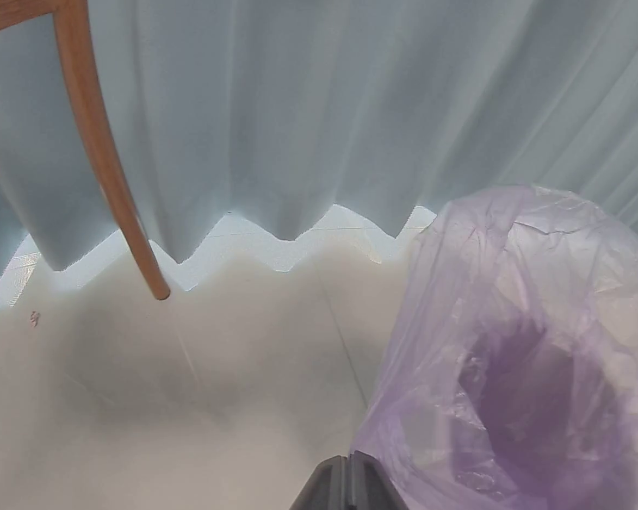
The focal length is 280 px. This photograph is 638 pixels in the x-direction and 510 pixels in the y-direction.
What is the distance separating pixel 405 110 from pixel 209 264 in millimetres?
389

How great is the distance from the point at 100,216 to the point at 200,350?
26.9 centimetres

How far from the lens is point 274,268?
481 mm

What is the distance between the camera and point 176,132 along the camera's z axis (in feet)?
0.995

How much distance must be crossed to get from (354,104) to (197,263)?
1.132ft

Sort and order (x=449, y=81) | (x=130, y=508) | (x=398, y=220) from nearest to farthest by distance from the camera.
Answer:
(x=130, y=508)
(x=449, y=81)
(x=398, y=220)

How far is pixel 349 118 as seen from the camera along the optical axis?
0.401m

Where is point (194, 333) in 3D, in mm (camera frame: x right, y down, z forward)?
(-179, 105, 375)

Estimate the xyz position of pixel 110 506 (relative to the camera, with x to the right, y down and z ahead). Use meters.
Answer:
(-0.252, 0.268, 0.197)

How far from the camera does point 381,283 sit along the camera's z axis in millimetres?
504

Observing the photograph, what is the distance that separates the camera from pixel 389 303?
0.475 metres

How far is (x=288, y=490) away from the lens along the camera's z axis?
0.252 m

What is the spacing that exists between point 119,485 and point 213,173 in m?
0.428

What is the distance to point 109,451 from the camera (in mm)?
242

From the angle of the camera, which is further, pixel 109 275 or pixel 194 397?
pixel 109 275

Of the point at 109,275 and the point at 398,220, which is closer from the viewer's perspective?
the point at 109,275

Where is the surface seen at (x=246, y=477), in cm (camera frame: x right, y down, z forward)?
(-9.0, 24.9, 25.6)

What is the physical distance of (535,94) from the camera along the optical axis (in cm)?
39.0

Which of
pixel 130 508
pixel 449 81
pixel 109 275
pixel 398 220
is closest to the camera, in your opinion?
pixel 130 508

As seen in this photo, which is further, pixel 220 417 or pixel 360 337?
pixel 360 337

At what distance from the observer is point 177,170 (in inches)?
13.13

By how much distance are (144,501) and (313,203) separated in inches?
18.68

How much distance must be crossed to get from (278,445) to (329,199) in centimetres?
40.2
